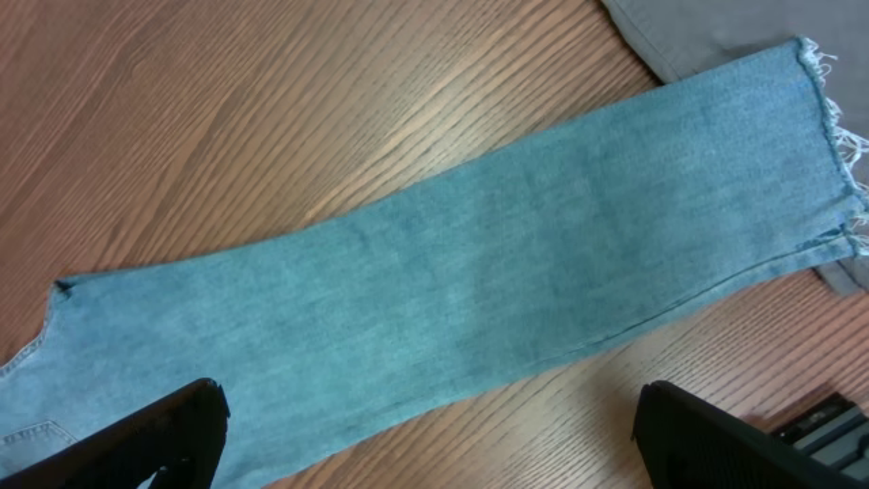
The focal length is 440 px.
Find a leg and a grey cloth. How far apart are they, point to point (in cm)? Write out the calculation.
Leg: at (474, 272), depth ≈ 35.6 cm
Grey cloth: at (679, 33), depth ≈ 29.2 cm
Gap across the image ≈ 21.0 cm
Depth gap = 35.6 − 29.2 = 6.4 cm
Straight-line distance = √(gap across the image² + depth gap²) = √(21.0² + 6.4²) = 22.0 cm
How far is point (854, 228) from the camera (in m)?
0.29
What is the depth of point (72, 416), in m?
0.44
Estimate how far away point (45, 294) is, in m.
0.43
